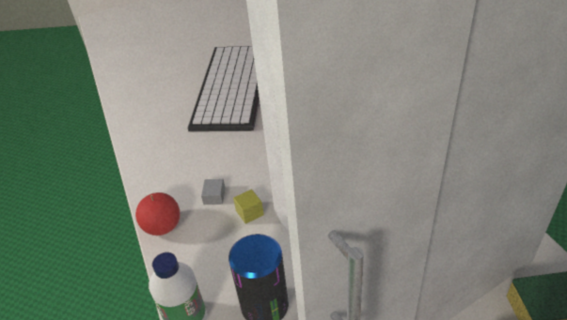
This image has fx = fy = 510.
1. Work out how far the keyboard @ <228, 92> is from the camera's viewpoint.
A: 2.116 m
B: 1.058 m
B
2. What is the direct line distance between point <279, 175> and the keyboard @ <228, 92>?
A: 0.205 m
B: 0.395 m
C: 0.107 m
B
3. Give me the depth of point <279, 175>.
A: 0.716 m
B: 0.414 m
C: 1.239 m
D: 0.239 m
A
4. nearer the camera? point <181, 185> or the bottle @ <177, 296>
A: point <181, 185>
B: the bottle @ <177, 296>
B
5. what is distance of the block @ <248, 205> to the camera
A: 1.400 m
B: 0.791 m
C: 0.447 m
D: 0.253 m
B
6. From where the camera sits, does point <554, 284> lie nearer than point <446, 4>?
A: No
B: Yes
A
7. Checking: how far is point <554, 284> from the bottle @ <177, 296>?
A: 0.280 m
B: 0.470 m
B
